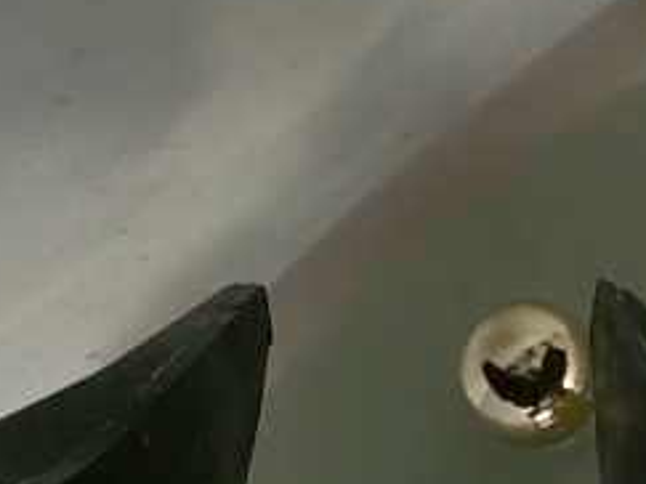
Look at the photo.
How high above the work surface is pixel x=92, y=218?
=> 0.0 cm
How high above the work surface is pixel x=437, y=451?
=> 5.7 cm
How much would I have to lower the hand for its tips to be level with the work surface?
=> 5.0 cm
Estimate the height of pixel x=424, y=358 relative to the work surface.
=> 4.2 cm
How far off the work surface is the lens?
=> 12.4 cm
